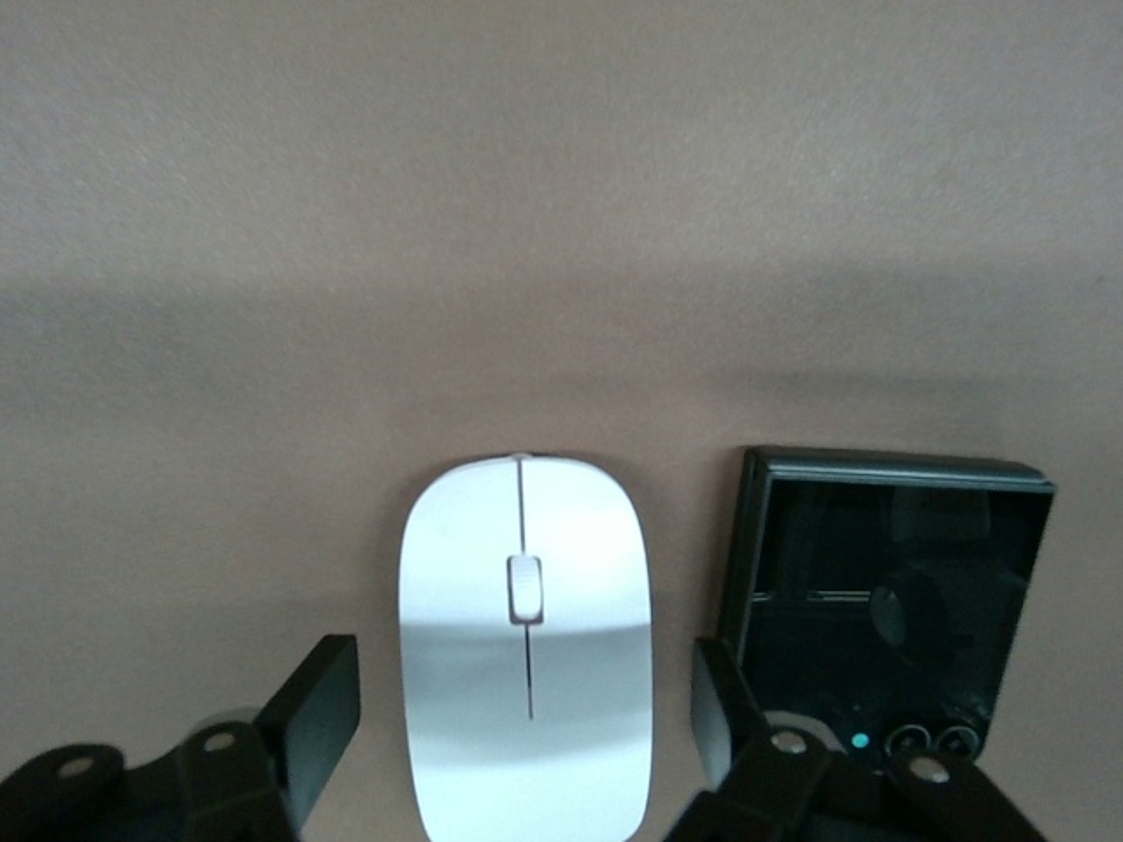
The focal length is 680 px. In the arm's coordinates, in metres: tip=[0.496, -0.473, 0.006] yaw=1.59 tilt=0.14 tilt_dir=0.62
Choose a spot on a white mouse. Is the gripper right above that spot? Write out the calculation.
White mouse: at (527, 649)
Going straight down, the gripper lands at: (524, 685)
Offset right in the image ≈ 0.001 m
Offset up in the image ≈ 0.014 m
Image right, in the arm's axes = (cos(yaw), sin(yaw)) = (cos(1.59), sin(1.59)) = (-0.019, 1.000)
Image up, in the arm's axes = (-sin(yaw), cos(yaw)) = (-1.000, -0.019)
Move = offset right · image right + offset up · image up = 0.001 · (-0.019, 1.000) + 0.014 · (-1.000, -0.019) = (-0.014, 0.001) m
Goal = tip + move = (0.496, -0.473) + (-0.014, 0.001) = (0.482, -0.472) m
Length of the move = √((-0.014)² + 0.001²) = 0.014 m
Lined up (within 0.02 m)? 0.014 < 0.02, so yes
